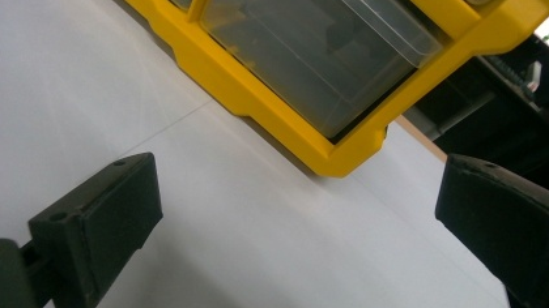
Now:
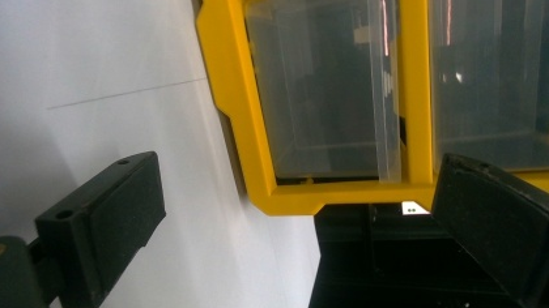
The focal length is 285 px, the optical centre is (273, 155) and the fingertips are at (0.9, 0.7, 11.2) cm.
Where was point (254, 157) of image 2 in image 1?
[290, 133]
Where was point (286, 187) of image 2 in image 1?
[342, 140]
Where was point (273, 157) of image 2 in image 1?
[314, 123]
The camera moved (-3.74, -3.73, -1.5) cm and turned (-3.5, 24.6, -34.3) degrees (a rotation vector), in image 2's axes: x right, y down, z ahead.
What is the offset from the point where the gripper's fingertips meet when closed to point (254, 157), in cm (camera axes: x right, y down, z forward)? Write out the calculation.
In image 1: (290, 133)
Lens distortion: small
Corrected for the turn = (290, 133) rotated by (3.5, -24.6, 34.3) degrees = (186, 91)
Disparity in x = 186 - 254 = -68 px
Pixels from centre = 186 - 273 = -87 px
Depth = (focal length * move right - pixels from centre * move ahead) / disparity = (285 * (-3.74) - (-87) * (-1.5)) / (-68) = (-1065.9 - 130.5) / (-68) = -1196.4 / (-68) = 17.6 cm
Right of the camera = (x - centre x) * depth / focal length = (254 - 273) * 17.6 / 285 = -1.2 cm
Down from the camera = (y - centre y) * depth / focal length = (157 - 155) * 17.6 / 285 = 0.1 cm
From the fingertips = (right, down, depth) - fingertips = (-1.2, 0.1, 17.6) - (0.9, 0.7, 11.2) = (-2.1, -0.6, 6.4) cm
Between the fingers? no
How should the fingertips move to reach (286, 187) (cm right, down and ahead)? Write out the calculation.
In image 1: (342, 140)
Lens distortion: small
Corrected for the turn = (342, 140) rotated by (3.5, -24.6, 34.3) degrees = (227, 129)
Disparity in x = 227 - 286 = -59 px
Pixels from centre = 227 - 273 = -46 px
Depth = (focal length * move right - pixels from centre * move ahead) / disparity = (285 * (-3.74) - (-46) * (-1.5)) / (-59) = (-1065.9 - 69) / (-59) = -1134.9 / (-59) = 19.2 cm
Right of the camera = (x - centre x) * depth / focal length = (286 - 273) * 19.2 / 285 = 0.9 cm
Down from the camera = (y - centre y) * depth / focal length = (187 - 155) * 19.2 / 285 = 2.2 cm
From the fingertips = (right, down, depth) - fingertips = (0.9, 2.2, 19.2) - (0.9, 0.7, 11.2) = (0.0, 1.5, 8.0) cm
Between the fingers? no
